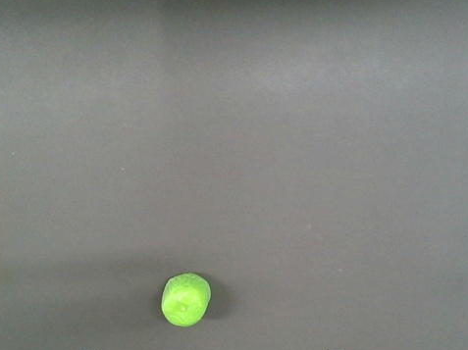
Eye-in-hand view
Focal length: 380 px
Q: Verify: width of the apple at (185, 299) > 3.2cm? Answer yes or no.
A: yes
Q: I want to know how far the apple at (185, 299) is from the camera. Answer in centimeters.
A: about 54.0cm
